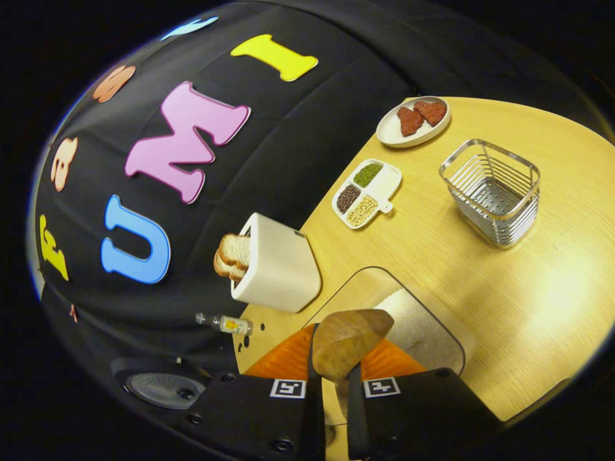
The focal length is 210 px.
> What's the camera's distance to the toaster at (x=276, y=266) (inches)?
14.4 in
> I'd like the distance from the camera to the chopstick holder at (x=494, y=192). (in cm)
18.1 cm
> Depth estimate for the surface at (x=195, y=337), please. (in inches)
28.0 in
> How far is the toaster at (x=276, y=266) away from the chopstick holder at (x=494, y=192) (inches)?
14.8 in
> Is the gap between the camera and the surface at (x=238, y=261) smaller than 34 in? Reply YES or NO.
YES
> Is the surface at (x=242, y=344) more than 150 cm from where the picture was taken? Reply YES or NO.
NO
